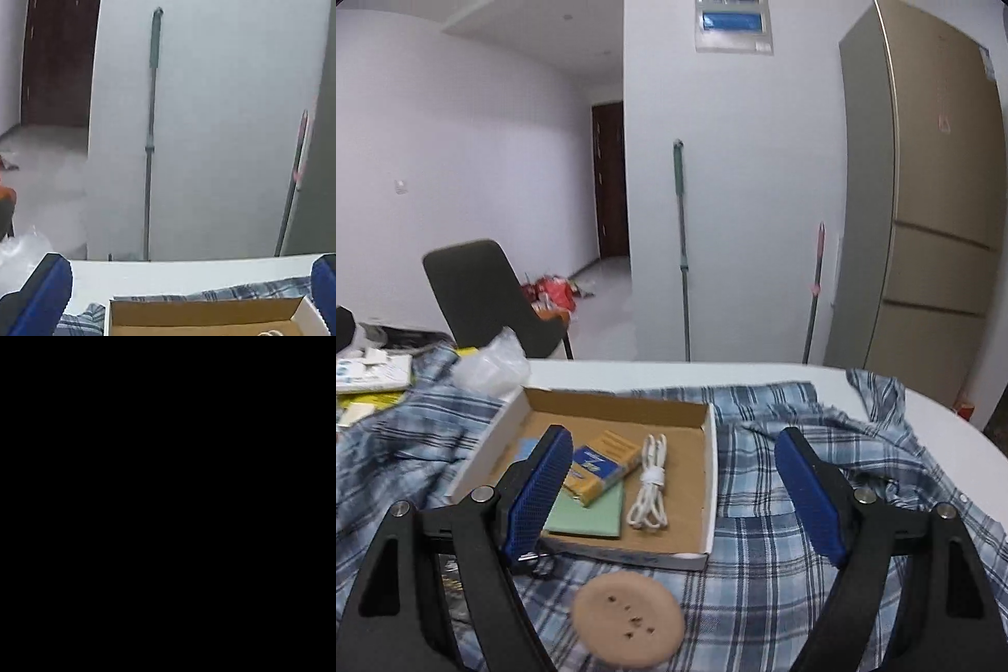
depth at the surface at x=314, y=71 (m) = 1.4
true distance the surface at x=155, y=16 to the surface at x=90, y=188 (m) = 0.7
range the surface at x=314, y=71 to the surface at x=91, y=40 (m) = 2.9
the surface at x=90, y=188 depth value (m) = 1.5
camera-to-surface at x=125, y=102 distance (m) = 1.4
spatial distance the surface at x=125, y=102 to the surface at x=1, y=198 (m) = 0.6
